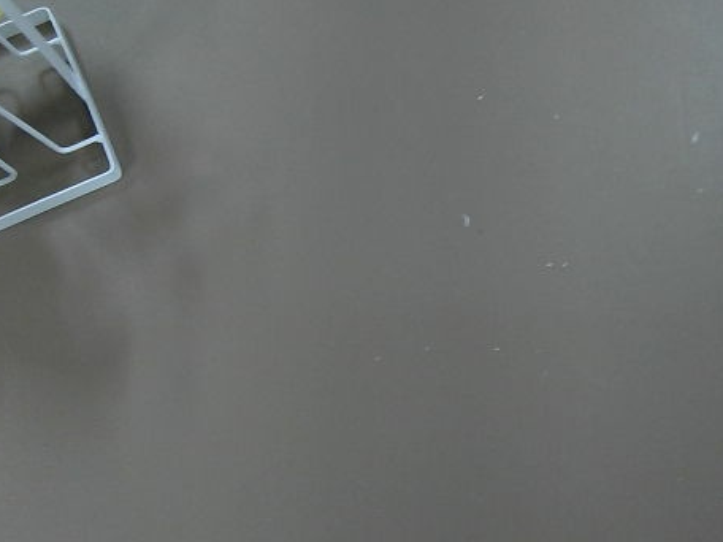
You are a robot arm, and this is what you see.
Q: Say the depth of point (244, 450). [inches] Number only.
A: 17.8
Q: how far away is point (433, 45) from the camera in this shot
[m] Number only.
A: 0.509
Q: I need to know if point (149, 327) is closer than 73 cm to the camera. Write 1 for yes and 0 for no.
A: 1
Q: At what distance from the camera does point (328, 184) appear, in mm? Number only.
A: 488
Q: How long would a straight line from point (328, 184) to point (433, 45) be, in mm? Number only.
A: 126
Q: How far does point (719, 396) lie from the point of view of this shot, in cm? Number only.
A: 44.8
